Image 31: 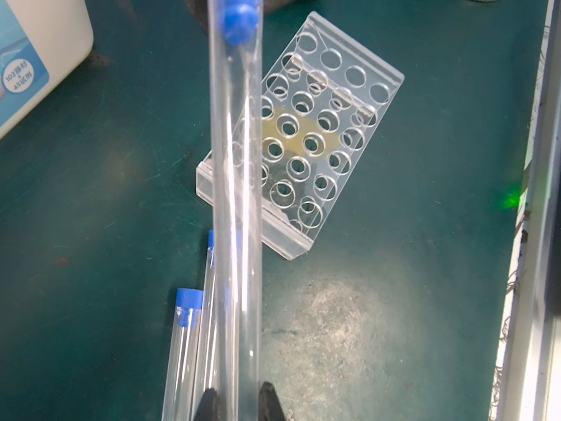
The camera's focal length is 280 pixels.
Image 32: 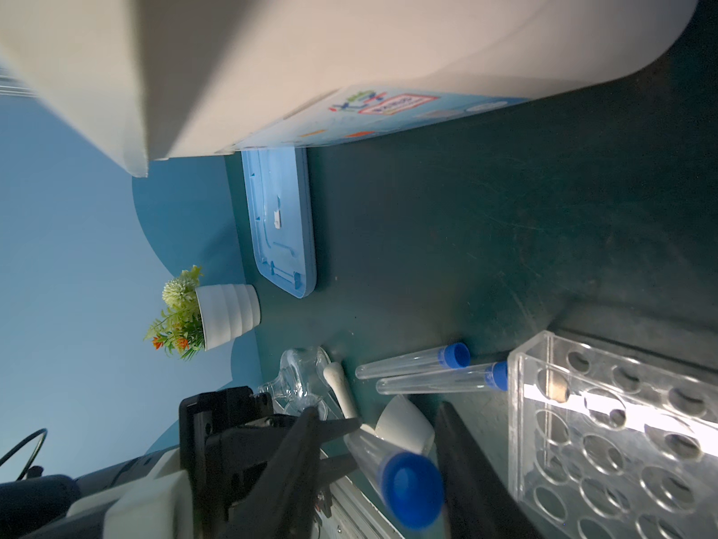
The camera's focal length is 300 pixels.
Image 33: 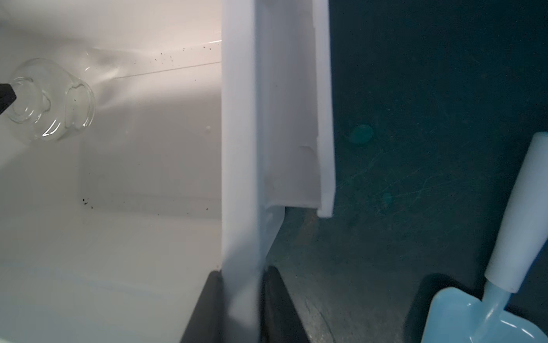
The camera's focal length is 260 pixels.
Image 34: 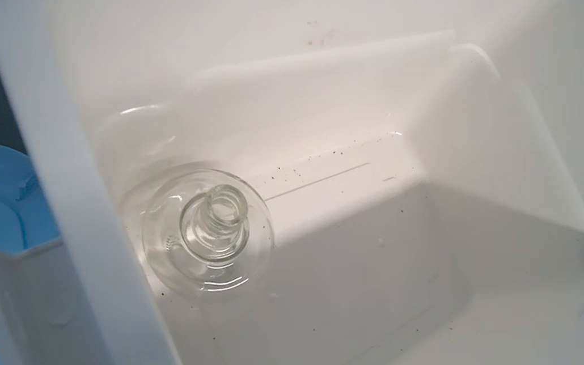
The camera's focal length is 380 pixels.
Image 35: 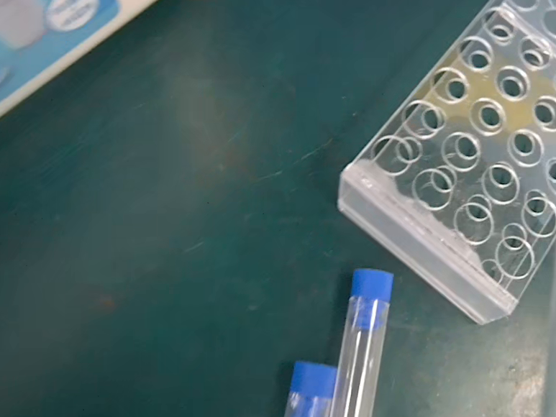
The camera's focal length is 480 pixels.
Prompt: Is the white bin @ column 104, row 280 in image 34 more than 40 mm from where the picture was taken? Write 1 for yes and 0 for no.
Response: 1

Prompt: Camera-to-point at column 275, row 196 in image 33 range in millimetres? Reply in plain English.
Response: Around 110 mm.

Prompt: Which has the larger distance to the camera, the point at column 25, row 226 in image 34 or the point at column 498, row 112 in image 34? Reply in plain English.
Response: The point at column 498, row 112 in image 34 is further away.

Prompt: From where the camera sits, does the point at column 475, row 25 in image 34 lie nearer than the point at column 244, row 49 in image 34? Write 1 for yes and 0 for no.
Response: 0

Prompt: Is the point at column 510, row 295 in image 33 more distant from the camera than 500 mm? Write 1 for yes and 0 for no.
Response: 0

